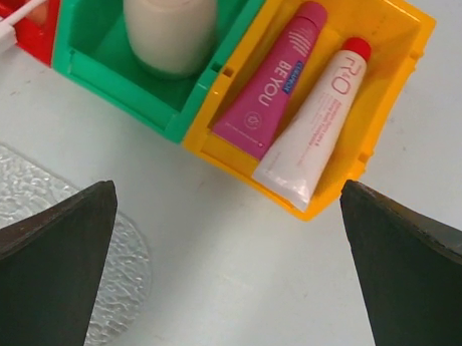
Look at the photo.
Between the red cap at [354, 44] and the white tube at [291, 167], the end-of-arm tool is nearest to the white tube.
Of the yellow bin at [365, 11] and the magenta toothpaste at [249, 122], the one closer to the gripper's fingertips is the magenta toothpaste.
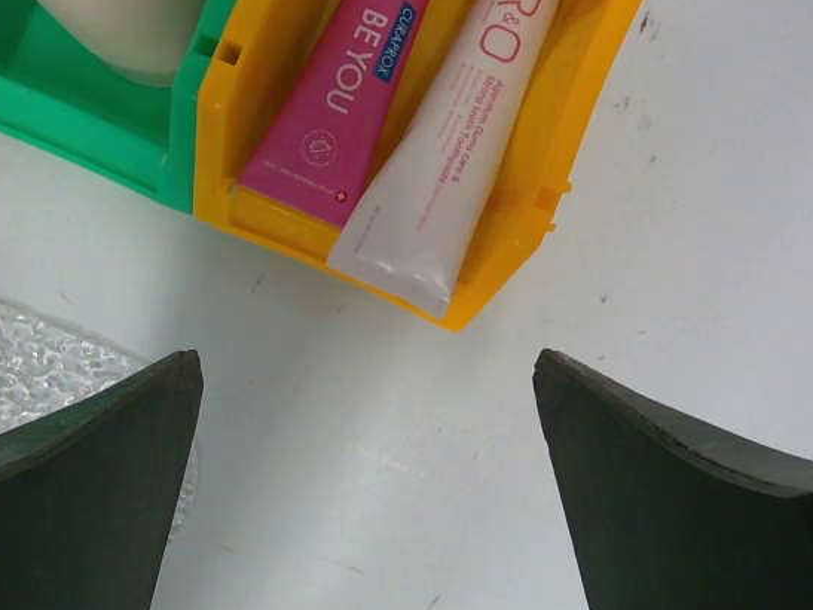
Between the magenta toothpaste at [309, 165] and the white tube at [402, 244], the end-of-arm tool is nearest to the white tube.
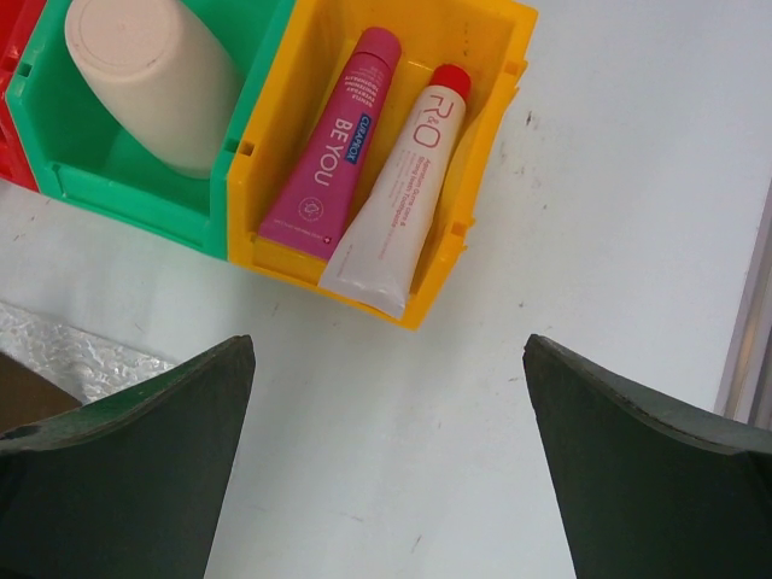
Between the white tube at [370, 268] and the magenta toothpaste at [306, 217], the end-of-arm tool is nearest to the white tube.
